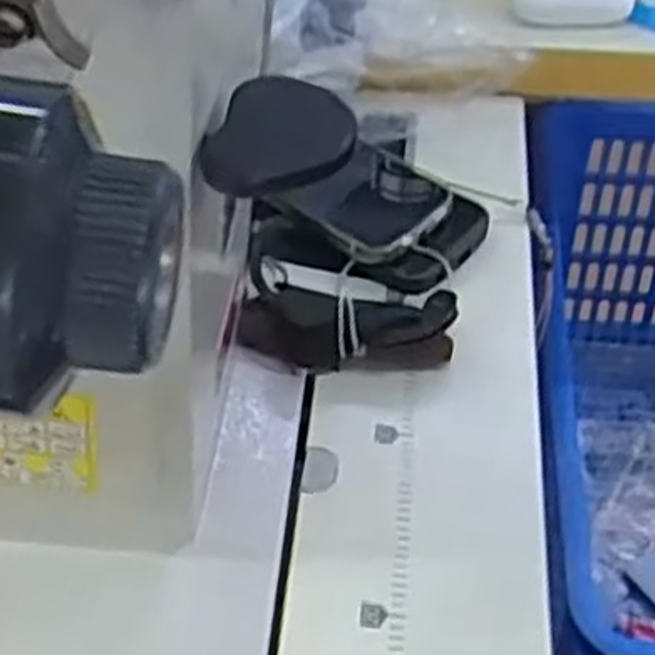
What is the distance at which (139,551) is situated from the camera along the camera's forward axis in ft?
1.541

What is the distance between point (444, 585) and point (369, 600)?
34 millimetres

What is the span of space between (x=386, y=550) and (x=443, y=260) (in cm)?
18.3

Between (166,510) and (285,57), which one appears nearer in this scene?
(166,510)

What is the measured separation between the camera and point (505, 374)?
1.784 feet

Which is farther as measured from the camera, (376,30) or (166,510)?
(376,30)

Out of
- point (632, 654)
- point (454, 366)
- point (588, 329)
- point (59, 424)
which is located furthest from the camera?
point (588, 329)

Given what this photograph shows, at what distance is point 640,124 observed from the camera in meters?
0.991

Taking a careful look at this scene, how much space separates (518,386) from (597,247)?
0.627m

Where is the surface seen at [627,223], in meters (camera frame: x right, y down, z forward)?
(0.305, -0.106, 1.096)

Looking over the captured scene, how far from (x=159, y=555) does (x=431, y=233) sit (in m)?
0.247

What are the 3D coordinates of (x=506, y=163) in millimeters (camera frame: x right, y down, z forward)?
(121, -111, 733)

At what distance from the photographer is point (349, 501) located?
0.501m

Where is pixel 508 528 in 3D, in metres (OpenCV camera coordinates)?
(0.082, 0.091, 0.491)

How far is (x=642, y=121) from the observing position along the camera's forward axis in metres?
0.986

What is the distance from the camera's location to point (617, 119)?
3.205 ft

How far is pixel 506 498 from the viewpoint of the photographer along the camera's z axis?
19.82 inches

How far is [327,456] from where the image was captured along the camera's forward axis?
520mm

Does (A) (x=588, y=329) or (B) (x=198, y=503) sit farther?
(A) (x=588, y=329)

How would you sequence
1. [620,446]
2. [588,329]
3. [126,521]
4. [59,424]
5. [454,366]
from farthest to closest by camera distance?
[588,329] > [620,446] > [454,366] > [126,521] > [59,424]

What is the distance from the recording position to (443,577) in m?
0.474

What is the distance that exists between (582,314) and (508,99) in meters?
0.510

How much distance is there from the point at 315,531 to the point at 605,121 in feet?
2.067
